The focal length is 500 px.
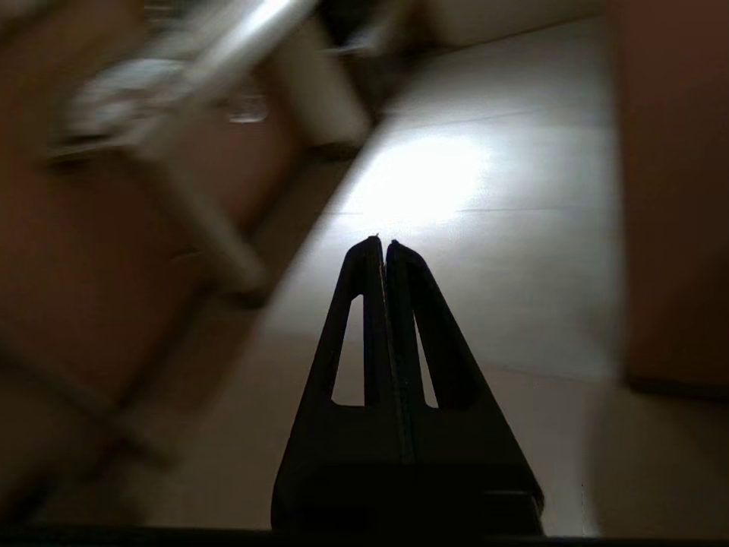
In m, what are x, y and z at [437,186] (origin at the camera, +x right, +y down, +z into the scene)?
(0.290, -0.356, 2.044)

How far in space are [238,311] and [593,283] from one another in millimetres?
1307

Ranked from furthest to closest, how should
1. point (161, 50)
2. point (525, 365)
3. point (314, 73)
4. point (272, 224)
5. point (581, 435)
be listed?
point (272, 224) → point (314, 73) → point (161, 50) → point (525, 365) → point (581, 435)

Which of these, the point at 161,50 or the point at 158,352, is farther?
the point at 158,352

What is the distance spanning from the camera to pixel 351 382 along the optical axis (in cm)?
142.6

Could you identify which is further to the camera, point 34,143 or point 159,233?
point 159,233

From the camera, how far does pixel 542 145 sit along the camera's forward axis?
1952 mm

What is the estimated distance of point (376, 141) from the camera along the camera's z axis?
2.493m

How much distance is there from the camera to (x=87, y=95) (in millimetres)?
1322

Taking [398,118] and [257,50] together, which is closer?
[257,50]

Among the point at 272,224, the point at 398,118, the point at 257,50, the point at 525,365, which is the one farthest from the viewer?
the point at 398,118

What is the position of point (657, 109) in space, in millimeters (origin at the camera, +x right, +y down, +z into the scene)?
(403, -225, 702)

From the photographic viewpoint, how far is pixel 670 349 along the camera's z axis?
3.483 ft

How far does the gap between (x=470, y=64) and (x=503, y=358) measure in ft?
6.163

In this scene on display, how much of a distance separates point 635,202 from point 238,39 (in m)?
1.287

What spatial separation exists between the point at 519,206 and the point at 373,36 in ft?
3.786

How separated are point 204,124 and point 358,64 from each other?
83.0 centimetres

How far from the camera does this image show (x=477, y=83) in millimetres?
2492

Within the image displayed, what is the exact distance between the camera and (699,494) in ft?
3.273

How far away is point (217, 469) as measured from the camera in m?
1.507

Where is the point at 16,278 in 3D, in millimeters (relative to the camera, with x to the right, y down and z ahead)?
(-1070, 15, 1453)

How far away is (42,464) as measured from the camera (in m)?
1.371

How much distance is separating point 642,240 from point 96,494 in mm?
1620
